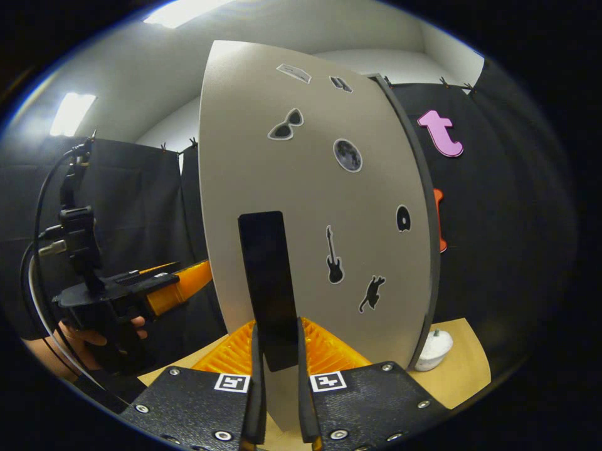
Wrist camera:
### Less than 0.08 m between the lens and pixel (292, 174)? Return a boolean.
False

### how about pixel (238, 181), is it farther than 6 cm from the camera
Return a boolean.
True

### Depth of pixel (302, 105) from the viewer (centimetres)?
16.1 cm

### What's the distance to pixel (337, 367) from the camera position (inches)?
2.9 in

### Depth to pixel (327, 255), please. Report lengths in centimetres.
15.8 cm

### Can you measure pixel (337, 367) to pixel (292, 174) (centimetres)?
14.4 cm

